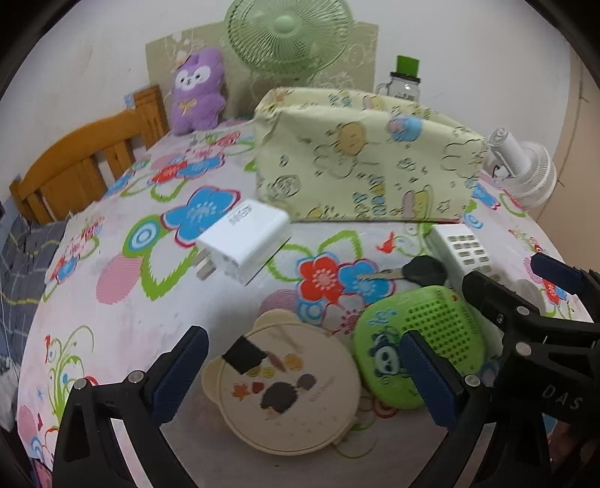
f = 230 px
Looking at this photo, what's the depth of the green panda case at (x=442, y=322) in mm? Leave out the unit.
127
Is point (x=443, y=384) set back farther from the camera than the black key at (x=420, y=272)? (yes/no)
no
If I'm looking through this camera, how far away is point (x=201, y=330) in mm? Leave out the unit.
102
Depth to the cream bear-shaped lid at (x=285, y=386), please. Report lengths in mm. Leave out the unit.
104
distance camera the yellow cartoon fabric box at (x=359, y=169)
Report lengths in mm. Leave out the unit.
155
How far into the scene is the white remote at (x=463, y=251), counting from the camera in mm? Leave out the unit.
152
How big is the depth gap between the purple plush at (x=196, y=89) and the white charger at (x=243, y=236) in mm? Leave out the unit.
205
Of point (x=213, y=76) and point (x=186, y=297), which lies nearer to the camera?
point (x=186, y=297)
